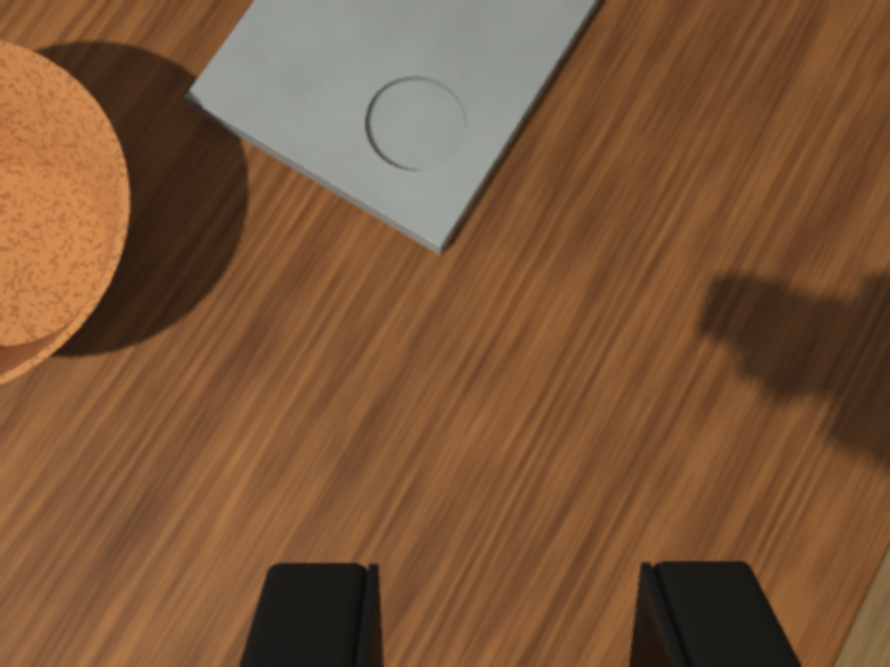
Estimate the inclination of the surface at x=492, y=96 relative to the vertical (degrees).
90 deg
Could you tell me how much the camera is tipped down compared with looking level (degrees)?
80 deg
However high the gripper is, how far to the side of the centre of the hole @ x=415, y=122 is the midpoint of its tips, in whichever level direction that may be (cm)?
16.2 cm
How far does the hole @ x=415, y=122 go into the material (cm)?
0.4 cm
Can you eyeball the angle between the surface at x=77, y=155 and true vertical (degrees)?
26 deg
